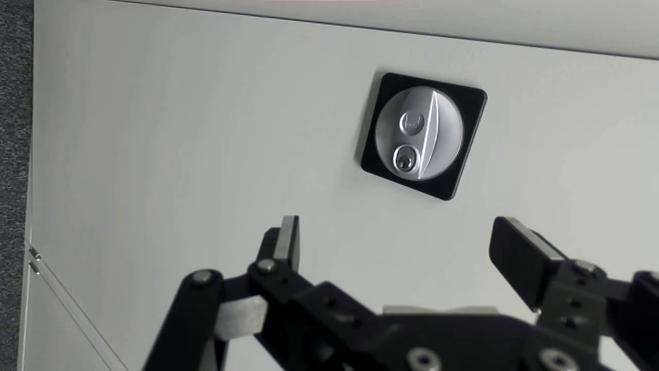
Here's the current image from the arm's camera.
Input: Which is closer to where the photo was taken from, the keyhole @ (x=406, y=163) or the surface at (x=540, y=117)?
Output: the surface at (x=540, y=117)
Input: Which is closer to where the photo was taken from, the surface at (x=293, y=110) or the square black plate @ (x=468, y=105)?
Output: the square black plate @ (x=468, y=105)
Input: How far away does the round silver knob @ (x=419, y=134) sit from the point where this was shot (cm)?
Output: around 28.5 cm
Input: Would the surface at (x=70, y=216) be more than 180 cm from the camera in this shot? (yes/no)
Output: no
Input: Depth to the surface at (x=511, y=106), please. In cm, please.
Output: around 26.3 cm
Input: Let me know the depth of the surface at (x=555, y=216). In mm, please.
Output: around 251 mm
